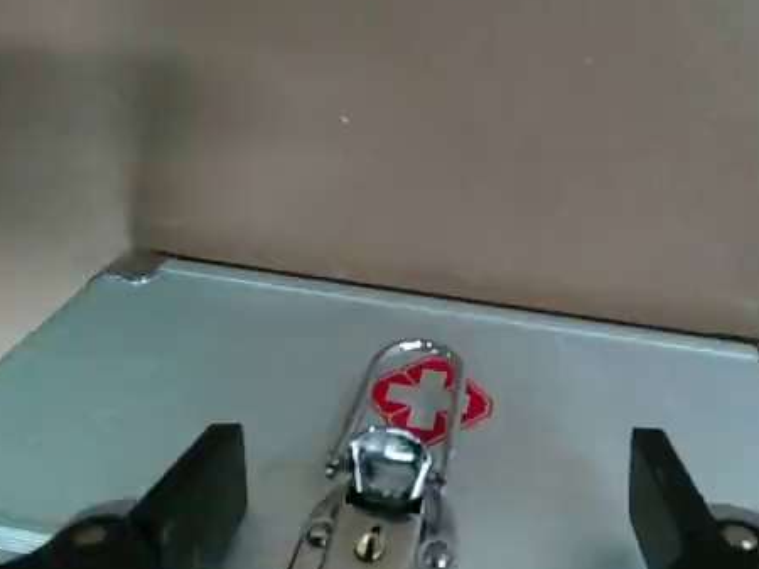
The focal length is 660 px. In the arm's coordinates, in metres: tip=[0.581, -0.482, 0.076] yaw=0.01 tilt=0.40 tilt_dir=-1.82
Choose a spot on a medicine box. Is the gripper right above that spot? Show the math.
Medicine box: at (609, 387)
Where the gripper would land: (442, 437)
Gap right in the image: about 0.043 m
Gap up in the image: about -0.015 m (measured in the arm's xy plane; from this camera angle, the point appears above the landing spot)
Image right, in the arm's axes = (cos(yaw), sin(yaw)) = (cos(0.01), sin(0.01)) = (1.000, 0.010)
Image up, in the arm's axes = (-sin(yaw), cos(yaw)) = (-0.010, 1.000)
Move = gap right * image right + gap up * image up = 0.043 * (1.000, 0.010) + (-0.015) * (-0.010, 1.000) = (0.043, -0.015) m
Goal = tip + move = (0.581, -0.482) + (0.043, -0.015) = (0.624, -0.497) m
Length of the move = sqrt(0.043^2 + (-0.015)^2) = 0.046 m
Lined up (within 0.02 m)? 0.046 >= 0.02, so no
